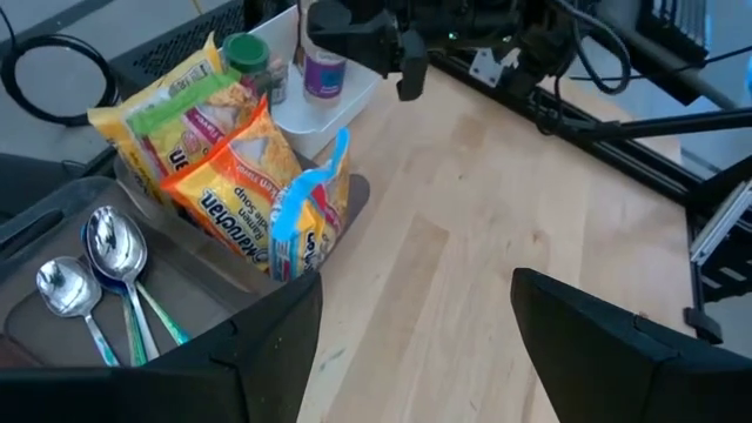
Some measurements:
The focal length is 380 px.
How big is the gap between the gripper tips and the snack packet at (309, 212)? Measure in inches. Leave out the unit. 8.2
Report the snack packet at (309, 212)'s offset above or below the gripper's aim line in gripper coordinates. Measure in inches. 1.8 down
